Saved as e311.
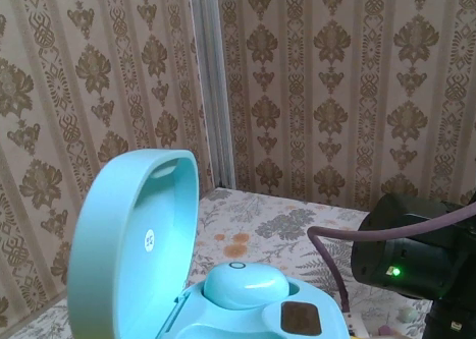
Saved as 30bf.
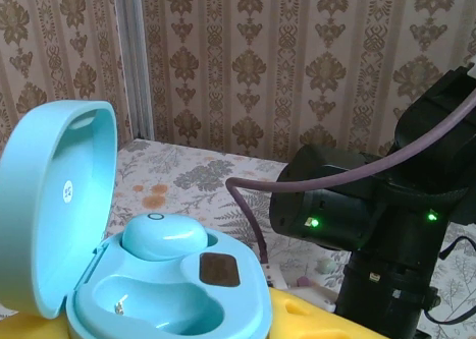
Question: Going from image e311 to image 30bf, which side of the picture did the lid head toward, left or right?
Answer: Left.

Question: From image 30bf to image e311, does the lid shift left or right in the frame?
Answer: Right.

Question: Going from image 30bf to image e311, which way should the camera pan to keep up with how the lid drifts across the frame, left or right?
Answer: Right.

